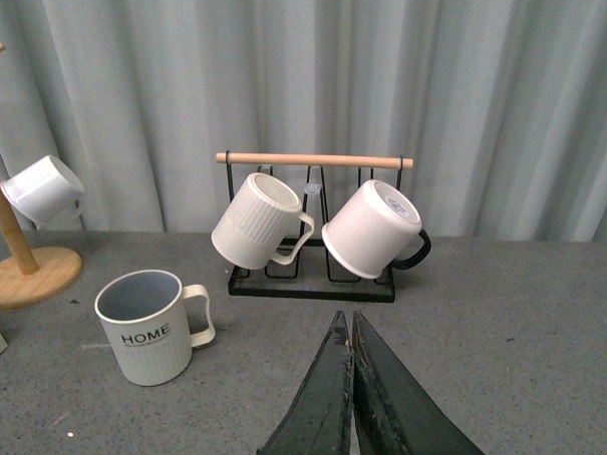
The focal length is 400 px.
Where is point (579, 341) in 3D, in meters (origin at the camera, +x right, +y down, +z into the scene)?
(0.331, 0.137, 0.471)

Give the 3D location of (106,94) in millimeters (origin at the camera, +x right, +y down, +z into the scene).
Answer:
(-280, -189, 567)

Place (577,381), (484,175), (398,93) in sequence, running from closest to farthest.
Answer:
(577,381) < (398,93) < (484,175)

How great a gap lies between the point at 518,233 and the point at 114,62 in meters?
0.69

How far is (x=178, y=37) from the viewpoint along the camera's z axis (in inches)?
21.45

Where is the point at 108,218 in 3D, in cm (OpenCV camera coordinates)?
(-33.3, -1.5, 68.3)

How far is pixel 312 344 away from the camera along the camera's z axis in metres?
0.47

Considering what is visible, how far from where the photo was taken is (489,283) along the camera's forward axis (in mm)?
572

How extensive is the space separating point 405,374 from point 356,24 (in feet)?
1.90

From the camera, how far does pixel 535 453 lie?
1.159 ft

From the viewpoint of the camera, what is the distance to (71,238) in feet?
2.22

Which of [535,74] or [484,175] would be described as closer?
[535,74]

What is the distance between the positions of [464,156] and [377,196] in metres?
0.26

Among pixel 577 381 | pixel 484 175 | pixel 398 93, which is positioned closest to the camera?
pixel 577 381

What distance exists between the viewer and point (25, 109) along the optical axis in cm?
57.9

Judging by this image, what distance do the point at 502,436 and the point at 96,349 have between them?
1.443 feet

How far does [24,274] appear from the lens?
0.57 metres

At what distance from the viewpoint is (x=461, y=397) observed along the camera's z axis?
0.41 meters

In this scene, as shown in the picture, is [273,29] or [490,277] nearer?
[273,29]

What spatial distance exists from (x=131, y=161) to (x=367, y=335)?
62.3 centimetres

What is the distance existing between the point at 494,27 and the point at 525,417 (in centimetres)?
47.5

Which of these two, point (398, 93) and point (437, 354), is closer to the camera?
point (437, 354)

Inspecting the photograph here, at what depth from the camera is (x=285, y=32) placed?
54.1 centimetres
